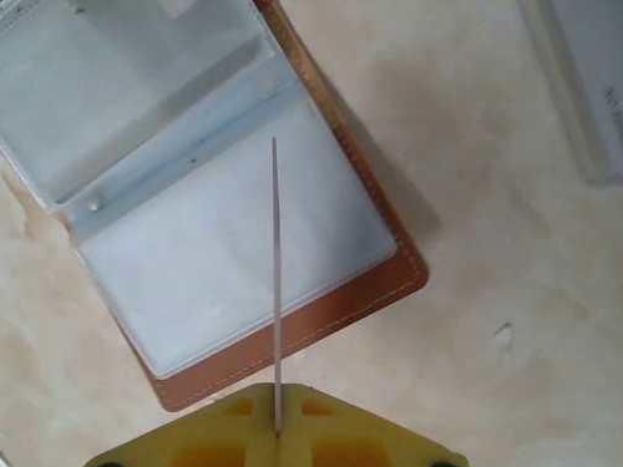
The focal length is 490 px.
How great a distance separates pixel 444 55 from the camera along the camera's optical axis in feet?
0.52

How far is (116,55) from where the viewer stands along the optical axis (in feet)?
0.48

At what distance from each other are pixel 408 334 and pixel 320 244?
5.7 centimetres

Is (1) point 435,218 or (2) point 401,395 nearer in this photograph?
(1) point 435,218

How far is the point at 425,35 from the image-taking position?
0.16 meters

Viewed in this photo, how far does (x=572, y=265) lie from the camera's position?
181 millimetres

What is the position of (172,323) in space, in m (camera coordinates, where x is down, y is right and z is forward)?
(0.031, -0.048, 0.167)

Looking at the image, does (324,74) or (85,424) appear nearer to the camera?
(324,74)

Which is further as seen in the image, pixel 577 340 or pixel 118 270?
pixel 577 340

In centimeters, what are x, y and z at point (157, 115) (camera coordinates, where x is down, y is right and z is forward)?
(-3.7, -4.9, 15.1)

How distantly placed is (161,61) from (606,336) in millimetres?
186

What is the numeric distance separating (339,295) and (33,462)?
0.537 ft

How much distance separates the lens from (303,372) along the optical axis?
0.20 m

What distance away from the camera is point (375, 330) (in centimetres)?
18.9

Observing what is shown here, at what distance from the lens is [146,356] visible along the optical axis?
0.554ft

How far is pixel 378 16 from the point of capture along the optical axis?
6.05 inches

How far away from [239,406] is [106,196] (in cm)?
10.6

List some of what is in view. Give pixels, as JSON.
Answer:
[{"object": "clear plastic box", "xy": [607, 45]}]
